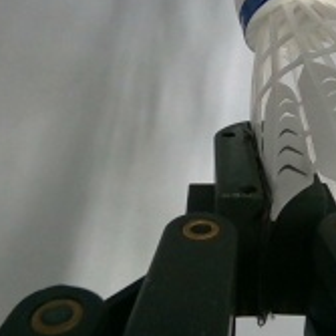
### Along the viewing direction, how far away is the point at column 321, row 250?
7.1 centimetres

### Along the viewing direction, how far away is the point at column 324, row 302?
7.4 centimetres

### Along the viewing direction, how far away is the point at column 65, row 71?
18.6 centimetres

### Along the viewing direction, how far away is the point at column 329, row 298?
7.2 centimetres

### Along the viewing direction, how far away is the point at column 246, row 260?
8.3 centimetres

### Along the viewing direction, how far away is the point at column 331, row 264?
6.7 centimetres

